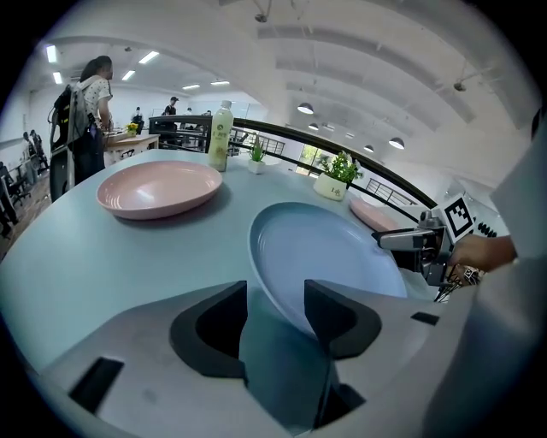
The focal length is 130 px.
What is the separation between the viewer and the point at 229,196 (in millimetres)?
274

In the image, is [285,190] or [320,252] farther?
[285,190]

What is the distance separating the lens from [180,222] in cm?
16.6

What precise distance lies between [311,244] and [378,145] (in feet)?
24.503

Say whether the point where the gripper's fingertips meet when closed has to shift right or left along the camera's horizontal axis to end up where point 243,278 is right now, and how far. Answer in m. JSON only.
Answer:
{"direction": "left", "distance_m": 0.042}

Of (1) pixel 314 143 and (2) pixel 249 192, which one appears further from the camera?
(1) pixel 314 143

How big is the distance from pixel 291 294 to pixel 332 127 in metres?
7.221

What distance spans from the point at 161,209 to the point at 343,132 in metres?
7.275

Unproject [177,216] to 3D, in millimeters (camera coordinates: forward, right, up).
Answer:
(172, -151, 1)

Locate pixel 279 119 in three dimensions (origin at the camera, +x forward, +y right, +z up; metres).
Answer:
(5.262, 0.170, 4.630)

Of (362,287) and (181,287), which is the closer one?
(181,287)

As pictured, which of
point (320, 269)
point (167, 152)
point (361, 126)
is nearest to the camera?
point (320, 269)

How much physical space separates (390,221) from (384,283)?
1.342ft

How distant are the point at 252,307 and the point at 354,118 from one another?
6656 mm

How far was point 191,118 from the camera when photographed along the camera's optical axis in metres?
1.115

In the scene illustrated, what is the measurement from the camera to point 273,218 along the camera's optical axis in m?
0.213

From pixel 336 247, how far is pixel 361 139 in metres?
7.258

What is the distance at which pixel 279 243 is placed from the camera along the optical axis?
7.15 inches

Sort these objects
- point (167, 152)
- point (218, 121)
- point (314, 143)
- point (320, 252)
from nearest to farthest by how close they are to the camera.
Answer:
point (320, 252) < point (218, 121) < point (167, 152) < point (314, 143)

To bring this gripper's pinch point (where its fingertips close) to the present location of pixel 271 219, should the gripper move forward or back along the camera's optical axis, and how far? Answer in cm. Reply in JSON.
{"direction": "forward", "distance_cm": 9.8}

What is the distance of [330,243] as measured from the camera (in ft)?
0.724

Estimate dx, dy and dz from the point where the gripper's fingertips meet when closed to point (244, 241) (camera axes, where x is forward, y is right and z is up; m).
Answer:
(0.065, -0.050, 0.019)

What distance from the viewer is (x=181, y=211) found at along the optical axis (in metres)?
0.168

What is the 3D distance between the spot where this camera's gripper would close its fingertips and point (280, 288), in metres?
0.027

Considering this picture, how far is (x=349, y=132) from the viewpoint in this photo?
4.974 meters

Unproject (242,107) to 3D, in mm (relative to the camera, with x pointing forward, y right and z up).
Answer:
(4451, -1412, 4691)

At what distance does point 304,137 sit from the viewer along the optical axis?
2.867 feet
